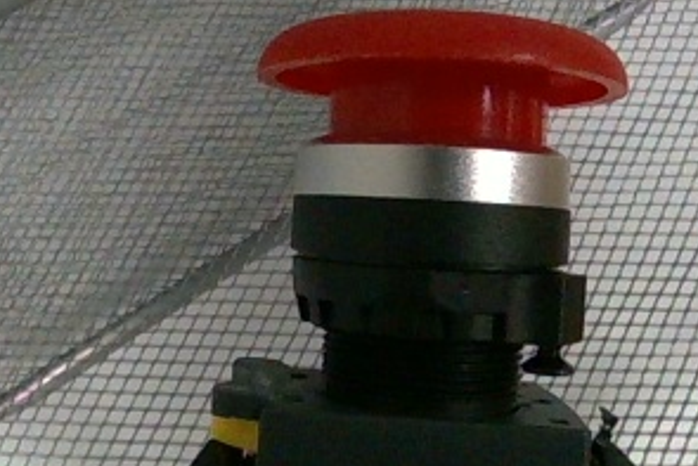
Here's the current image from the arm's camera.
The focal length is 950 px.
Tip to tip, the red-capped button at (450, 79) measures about 3 cm.
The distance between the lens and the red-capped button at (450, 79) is 9 cm.
